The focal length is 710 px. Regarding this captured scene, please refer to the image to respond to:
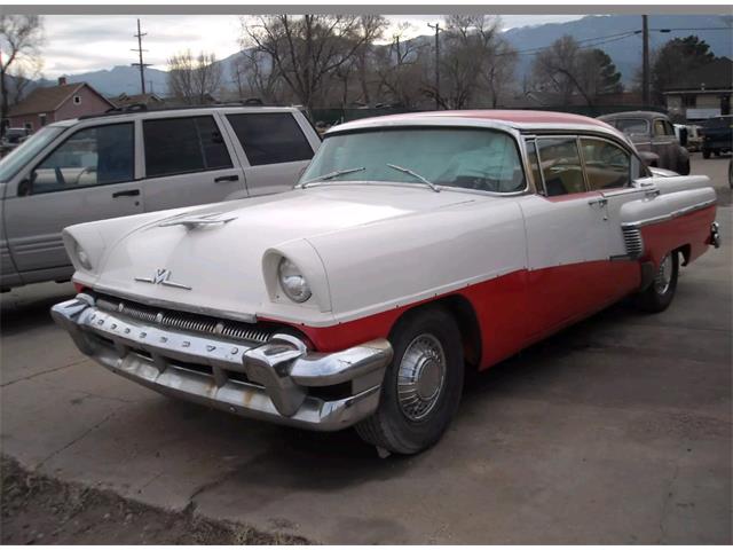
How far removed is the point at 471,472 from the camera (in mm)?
3248

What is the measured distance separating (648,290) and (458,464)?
10.4 feet

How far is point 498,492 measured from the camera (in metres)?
3.07

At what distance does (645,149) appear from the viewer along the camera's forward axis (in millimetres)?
14719

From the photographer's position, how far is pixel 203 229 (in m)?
3.56

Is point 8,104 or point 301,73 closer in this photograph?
point 301,73

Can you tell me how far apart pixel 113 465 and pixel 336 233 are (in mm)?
1636

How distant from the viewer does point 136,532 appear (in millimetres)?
2902

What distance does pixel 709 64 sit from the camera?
201ft

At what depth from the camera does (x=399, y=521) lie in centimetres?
286

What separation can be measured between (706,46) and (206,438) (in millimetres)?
76893

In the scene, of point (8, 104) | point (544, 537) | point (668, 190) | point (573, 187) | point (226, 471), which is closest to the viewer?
point (544, 537)

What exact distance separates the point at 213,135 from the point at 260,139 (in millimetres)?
532

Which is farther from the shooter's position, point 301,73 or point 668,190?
point 301,73

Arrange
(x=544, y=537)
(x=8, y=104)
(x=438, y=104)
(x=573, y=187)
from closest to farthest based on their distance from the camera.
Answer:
(x=544, y=537)
(x=573, y=187)
(x=438, y=104)
(x=8, y=104)

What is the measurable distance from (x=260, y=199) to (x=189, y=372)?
4.53 feet

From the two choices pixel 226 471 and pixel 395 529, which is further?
pixel 226 471

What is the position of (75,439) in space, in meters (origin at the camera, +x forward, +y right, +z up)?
(3.87, -1.58, -0.89)

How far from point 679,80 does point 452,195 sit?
67131 millimetres

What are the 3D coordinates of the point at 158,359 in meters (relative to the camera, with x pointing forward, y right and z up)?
(3.38, -0.99, -0.40)

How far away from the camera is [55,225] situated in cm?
627

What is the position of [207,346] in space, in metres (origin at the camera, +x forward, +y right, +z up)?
(3.12, -0.69, -0.31)

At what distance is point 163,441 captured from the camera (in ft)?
12.3
